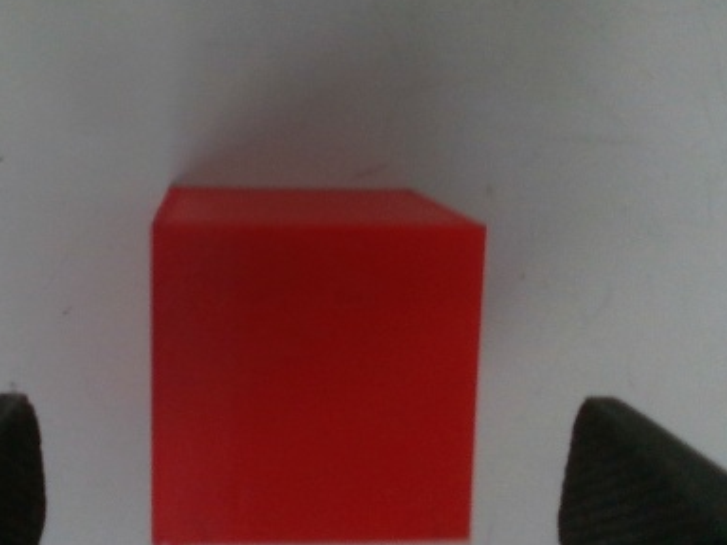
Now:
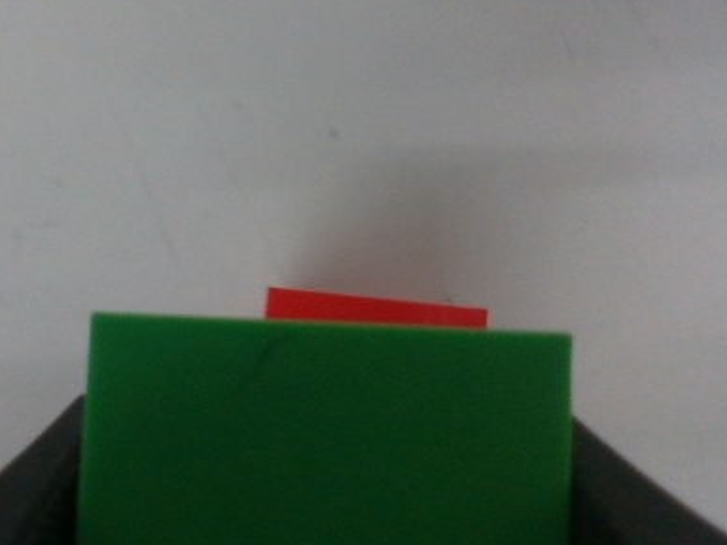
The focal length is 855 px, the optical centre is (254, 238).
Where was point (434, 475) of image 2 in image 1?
moved
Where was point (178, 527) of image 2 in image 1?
moved
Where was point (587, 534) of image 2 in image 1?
on the gripper
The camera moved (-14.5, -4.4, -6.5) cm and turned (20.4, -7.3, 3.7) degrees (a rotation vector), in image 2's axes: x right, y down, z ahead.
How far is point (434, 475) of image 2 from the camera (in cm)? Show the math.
Same point in image 1: it moved, so can't triangulate
Depth by eye ≈ 9.5 cm
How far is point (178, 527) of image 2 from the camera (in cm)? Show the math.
Same point in image 1: it moved, so can't triangulate
Depth by eye ≈ 9.4 cm
